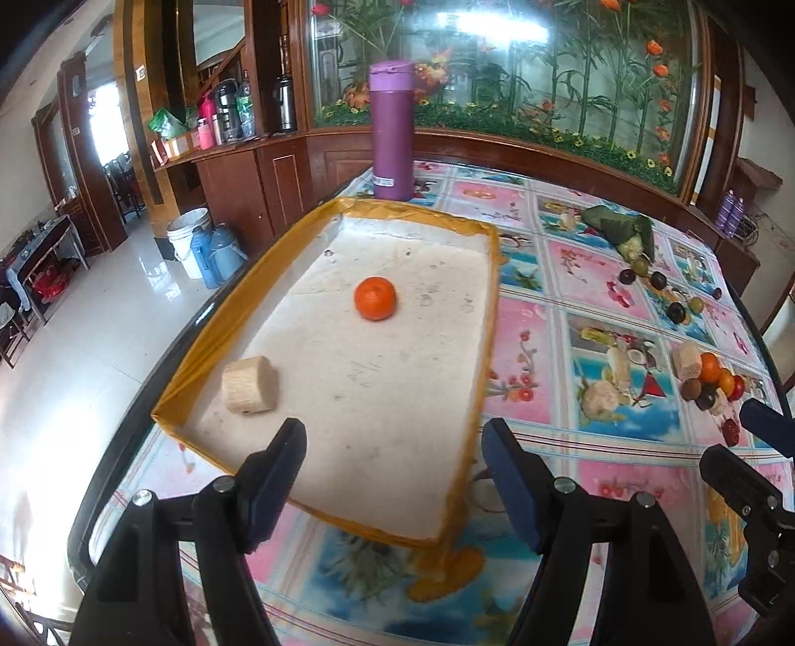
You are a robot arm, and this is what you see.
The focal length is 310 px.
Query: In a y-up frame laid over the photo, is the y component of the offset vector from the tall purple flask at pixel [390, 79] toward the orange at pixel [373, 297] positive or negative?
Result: negative
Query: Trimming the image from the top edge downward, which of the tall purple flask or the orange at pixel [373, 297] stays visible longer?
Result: the orange
